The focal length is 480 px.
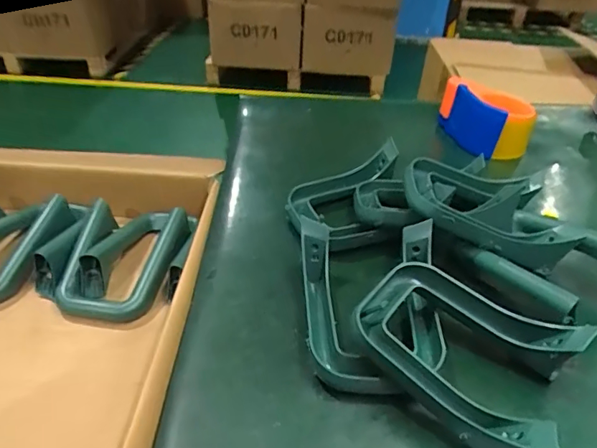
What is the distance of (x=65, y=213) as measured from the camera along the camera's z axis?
0.639 metres

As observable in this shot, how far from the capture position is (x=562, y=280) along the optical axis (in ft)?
1.608

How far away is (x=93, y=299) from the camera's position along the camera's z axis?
54.5 cm

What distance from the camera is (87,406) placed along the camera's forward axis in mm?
451

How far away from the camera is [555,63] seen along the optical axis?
117.0 cm

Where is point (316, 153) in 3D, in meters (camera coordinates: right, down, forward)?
(0.030, -0.122, 0.833)

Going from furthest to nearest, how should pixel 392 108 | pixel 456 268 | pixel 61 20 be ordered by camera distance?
1. pixel 61 20
2. pixel 392 108
3. pixel 456 268

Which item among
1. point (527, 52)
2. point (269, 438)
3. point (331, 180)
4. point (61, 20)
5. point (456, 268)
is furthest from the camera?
point (61, 20)

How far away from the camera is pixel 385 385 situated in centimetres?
37.4

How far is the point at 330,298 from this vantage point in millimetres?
476

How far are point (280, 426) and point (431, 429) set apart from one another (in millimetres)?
113

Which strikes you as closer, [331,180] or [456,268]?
[456,268]

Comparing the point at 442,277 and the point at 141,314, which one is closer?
the point at 442,277

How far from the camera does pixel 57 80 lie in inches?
81.75

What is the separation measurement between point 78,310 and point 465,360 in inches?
15.80

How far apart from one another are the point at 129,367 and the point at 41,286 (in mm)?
156

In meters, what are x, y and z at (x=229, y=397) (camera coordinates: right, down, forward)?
(-0.054, 0.138, 0.382)

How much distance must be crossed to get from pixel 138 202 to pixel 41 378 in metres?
0.277

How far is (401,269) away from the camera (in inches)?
16.65

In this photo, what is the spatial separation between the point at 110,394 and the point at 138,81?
231.8 centimetres

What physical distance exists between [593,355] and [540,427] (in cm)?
16.5

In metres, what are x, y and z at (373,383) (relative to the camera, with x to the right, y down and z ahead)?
(0.059, 0.125, 0.376)

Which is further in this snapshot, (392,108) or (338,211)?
(392,108)
